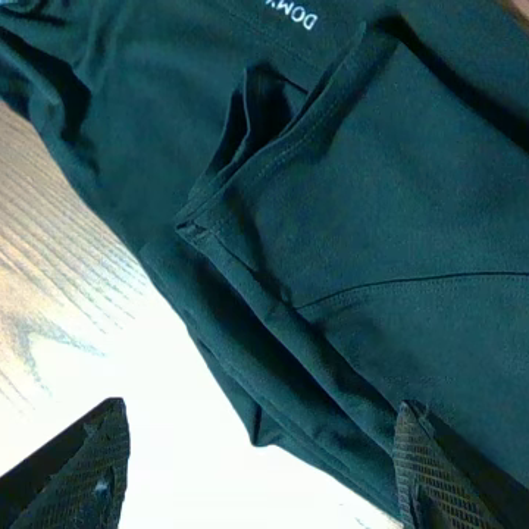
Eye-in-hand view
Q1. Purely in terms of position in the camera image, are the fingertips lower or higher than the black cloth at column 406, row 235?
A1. lower

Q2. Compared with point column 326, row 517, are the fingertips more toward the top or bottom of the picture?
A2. top

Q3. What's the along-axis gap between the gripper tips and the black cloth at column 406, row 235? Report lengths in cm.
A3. about 12.5cm

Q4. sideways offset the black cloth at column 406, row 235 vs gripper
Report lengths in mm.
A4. 62mm to the right

